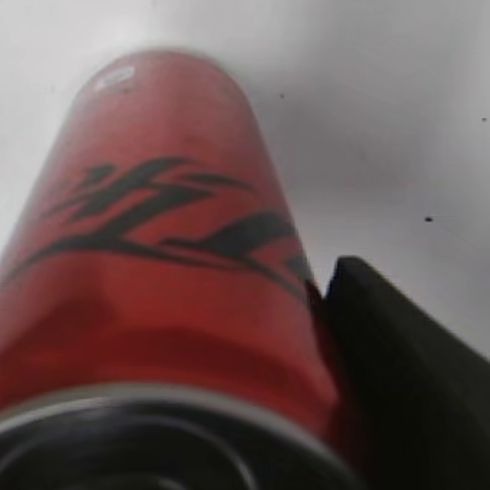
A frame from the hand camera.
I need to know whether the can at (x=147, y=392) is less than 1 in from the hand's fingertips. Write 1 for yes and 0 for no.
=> 0
